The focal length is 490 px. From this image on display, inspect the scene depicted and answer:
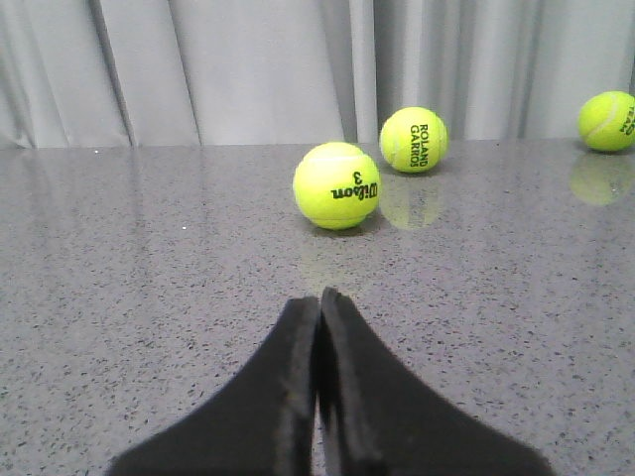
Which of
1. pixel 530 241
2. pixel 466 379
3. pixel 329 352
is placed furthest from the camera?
pixel 530 241

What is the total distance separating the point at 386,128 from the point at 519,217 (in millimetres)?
170

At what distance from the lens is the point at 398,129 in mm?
491

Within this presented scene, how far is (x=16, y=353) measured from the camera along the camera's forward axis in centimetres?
26.4

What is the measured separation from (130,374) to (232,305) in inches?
2.81

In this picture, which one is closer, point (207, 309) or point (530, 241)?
point (207, 309)

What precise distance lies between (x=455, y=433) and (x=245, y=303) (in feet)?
0.80

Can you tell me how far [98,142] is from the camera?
69.2 centimetres

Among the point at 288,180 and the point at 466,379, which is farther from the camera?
the point at 288,180

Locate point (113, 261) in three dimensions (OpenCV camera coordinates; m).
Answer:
(-0.152, 0.034, 0.363)

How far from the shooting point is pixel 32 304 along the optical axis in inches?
12.20

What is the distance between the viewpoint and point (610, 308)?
0.905 feet

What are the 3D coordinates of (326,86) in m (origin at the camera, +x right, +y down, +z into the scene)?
(0.011, -0.169, 0.636)

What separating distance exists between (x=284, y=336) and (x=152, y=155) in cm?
59.9

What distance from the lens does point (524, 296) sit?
292 millimetres

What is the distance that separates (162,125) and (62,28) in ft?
0.55

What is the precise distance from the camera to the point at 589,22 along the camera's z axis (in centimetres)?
57.6

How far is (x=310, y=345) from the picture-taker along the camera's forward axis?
0.10 meters

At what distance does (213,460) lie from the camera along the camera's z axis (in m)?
0.06

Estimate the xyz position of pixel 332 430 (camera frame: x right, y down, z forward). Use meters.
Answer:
(0.003, 0.039, 0.088)

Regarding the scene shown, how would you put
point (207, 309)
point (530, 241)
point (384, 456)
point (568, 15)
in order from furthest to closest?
1. point (568, 15)
2. point (530, 241)
3. point (207, 309)
4. point (384, 456)

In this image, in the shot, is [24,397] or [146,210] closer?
[24,397]

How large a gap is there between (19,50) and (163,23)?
0.20 metres
